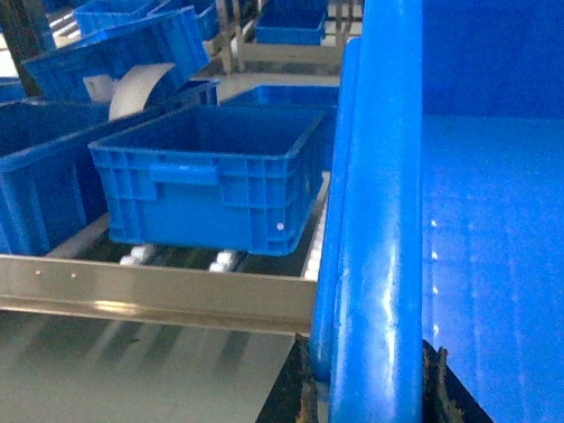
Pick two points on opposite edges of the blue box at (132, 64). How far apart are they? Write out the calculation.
Physical size: about 45.9 cm
Endpoints: (43, 90), (202, 44)
Size in pixels = sqrt((202 - 43)^2 + (90 - 44)^2) = 166 px
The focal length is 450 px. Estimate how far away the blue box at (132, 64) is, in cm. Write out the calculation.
Depth = focal length * physical size / size in pixels = 450 * 45.9 / 166 = 124.4 cm
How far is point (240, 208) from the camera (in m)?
0.682
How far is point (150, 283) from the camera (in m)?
0.649
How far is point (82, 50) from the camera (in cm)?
103.4
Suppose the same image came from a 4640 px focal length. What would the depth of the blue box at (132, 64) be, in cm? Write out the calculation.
Depth = focal length * physical size / size in pixels = 4640 * 45.9 / 166 = 1283.0 cm
